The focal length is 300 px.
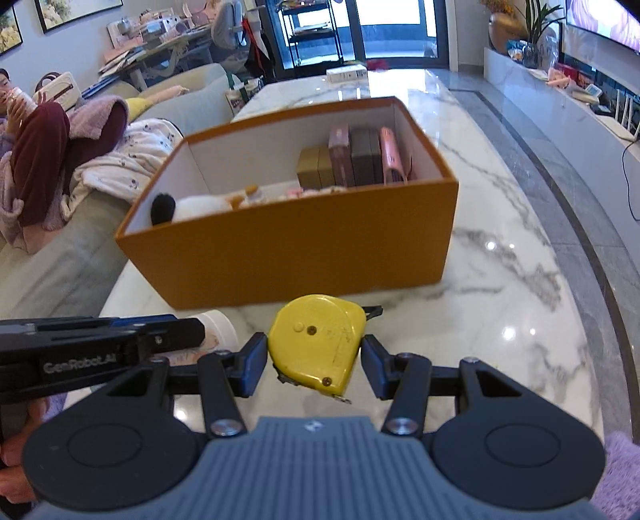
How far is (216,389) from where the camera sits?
2.84 inches

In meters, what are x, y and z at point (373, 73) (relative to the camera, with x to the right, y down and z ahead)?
(0.186, -0.640, 0.808)

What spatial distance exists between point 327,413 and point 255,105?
81.9 cm

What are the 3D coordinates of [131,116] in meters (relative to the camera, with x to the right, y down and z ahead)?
(-0.854, -0.711, 1.055)

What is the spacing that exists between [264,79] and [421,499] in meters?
2.201

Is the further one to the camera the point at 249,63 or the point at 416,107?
the point at 249,63

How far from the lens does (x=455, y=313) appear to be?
0.253m

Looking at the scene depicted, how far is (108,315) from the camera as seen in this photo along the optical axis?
0.337 m

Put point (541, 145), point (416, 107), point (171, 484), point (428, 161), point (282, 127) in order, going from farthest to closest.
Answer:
point (541, 145), point (416, 107), point (282, 127), point (428, 161), point (171, 484)

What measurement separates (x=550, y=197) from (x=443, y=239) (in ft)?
3.466

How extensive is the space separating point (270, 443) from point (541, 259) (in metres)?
0.343

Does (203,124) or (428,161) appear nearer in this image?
(428,161)

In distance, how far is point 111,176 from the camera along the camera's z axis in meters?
0.710

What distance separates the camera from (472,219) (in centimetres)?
32.4

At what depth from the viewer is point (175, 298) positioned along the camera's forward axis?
29.6 centimetres

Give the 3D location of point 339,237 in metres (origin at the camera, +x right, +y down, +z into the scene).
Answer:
(0.018, -0.025, 0.229)

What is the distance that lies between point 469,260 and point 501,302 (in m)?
0.060

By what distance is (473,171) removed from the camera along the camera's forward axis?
38.3 cm

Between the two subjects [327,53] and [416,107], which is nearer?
[416,107]

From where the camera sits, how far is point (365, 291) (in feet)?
0.933

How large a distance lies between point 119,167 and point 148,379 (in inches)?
36.53

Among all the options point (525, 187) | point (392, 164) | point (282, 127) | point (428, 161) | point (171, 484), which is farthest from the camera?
point (525, 187)

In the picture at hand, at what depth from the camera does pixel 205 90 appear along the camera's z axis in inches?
48.38
